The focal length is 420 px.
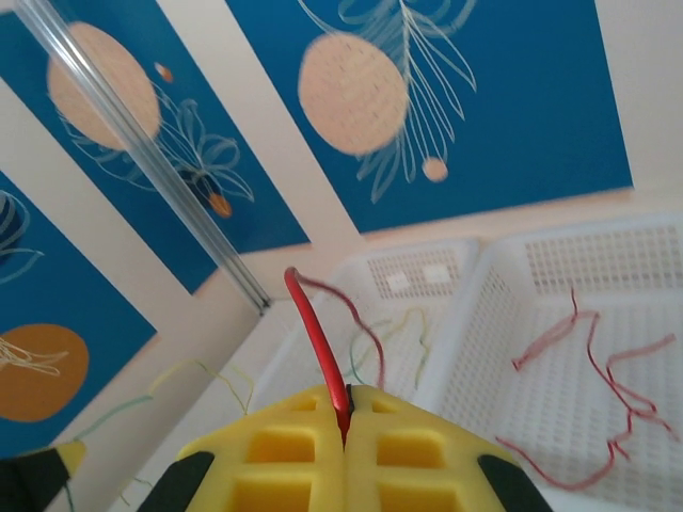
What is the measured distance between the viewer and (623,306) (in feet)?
1.680

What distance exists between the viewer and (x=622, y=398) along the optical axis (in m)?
0.428

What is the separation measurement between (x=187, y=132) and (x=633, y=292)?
2.530 ft

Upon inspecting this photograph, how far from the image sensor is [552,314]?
55.8 centimetres

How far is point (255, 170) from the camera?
0.782 metres

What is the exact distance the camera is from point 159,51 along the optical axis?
70.4cm

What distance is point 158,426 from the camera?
853 mm

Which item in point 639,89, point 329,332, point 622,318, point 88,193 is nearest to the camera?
point 639,89

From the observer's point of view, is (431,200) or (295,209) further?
(295,209)

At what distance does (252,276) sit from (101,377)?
38.5 cm

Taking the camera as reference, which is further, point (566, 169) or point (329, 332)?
point (329, 332)

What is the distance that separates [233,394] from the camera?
0.793 metres

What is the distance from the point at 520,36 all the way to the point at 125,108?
739 millimetres

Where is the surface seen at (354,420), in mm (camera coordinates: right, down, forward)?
(3, 29, 74)

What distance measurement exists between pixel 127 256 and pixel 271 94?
0.452 m

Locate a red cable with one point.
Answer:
(316, 331)

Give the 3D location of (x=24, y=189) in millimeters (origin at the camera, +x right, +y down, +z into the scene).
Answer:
(-549, -116, 722)

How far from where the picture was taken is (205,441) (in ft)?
0.223
